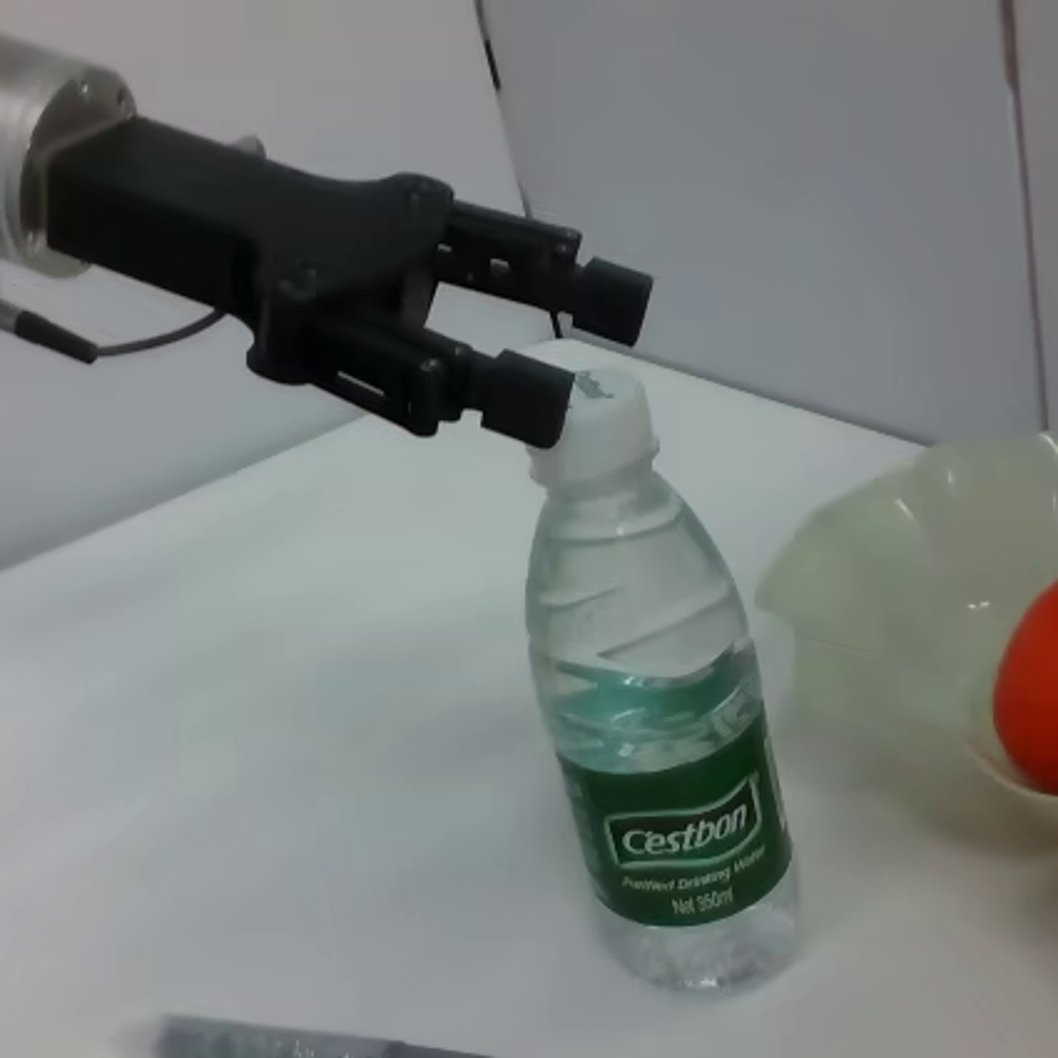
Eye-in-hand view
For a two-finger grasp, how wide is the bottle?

approximately 5.9 cm

